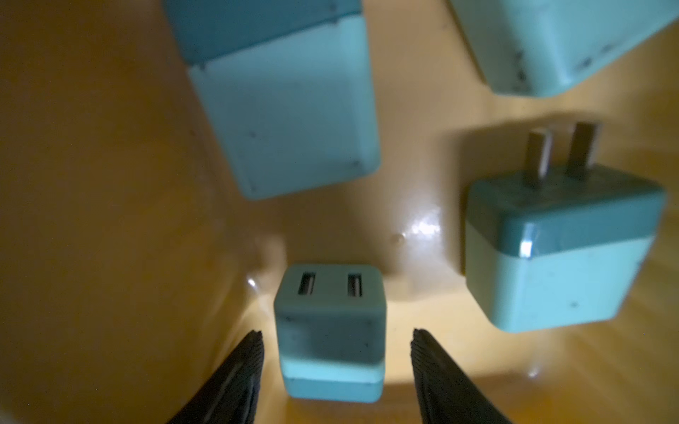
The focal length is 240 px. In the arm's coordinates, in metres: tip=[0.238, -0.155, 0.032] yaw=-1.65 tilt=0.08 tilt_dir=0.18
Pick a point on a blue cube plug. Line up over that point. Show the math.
Blue cube plug: pixel (331, 301)
Where the gripper would land: (335, 341)
Error right in the picture ≈ -0.002 m
Error up in the picture ≈ 0.023 m
Picture right, in the arm's axes = (cos(yaw), sin(yaw)) = (cos(-1.65), sin(-1.65)) = (-0.079, -0.997)
Picture up, in the arm's axes = (-sin(yaw), cos(yaw)) = (0.997, -0.079)
Move = error right × picture right + error up × picture up = -0.002 × (-0.079, -0.997) + 0.023 × (0.997, -0.079) = (0.023, 0.000) m
Goal = tip + move = (0.238, -0.155) + (0.023, 0.000) = (0.261, -0.155) m
Distance to move = √(0.023² + 0.000²) = 0.023 m
Lined up before the move (within 0.02 m)? 0.023 ≥ 0.02, so no
